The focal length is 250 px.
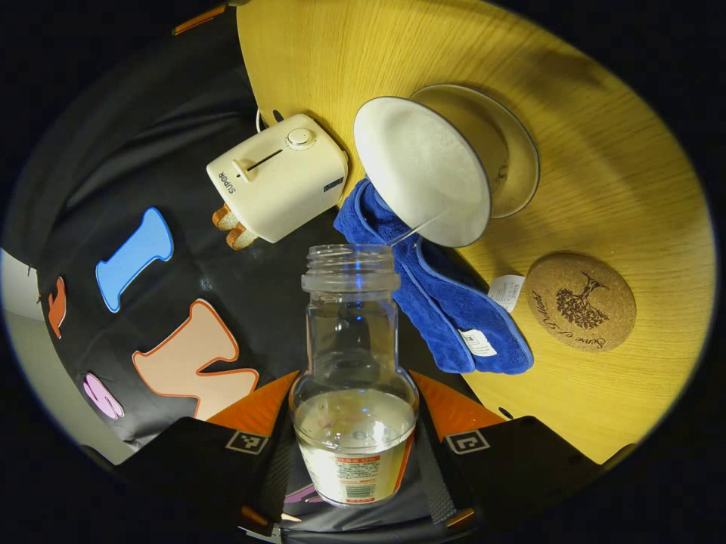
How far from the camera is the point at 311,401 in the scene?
9.2cm

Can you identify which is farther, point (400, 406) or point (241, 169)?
point (241, 169)

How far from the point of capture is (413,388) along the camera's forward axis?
0.102m

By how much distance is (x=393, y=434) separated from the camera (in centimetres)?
8.2

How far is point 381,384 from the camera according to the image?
95 millimetres

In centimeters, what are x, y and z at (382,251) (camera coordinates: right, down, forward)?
(0.8, -1.0, 10.1)

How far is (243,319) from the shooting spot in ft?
1.470

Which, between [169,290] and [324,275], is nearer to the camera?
[324,275]

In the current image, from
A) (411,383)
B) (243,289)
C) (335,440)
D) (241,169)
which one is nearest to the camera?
(335,440)

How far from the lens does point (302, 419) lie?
8.7 centimetres

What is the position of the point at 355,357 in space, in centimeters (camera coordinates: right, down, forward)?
(-0.3, 4.1, 9.7)

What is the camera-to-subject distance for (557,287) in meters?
0.174

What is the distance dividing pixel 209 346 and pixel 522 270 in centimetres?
54.8

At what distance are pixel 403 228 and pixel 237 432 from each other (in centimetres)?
27.9

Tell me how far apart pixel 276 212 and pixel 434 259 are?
0.724ft

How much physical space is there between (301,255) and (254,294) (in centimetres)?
13.7

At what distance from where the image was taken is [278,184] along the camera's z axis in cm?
27.6

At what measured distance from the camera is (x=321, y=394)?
9.3cm

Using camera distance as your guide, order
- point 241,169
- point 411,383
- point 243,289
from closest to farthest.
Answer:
point 411,383 < point 241,169 < point 243,289

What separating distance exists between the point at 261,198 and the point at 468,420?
1.031 ft

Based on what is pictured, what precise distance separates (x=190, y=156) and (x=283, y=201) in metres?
0.333

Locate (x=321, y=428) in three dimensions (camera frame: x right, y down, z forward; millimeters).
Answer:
(-17, 76, 82)
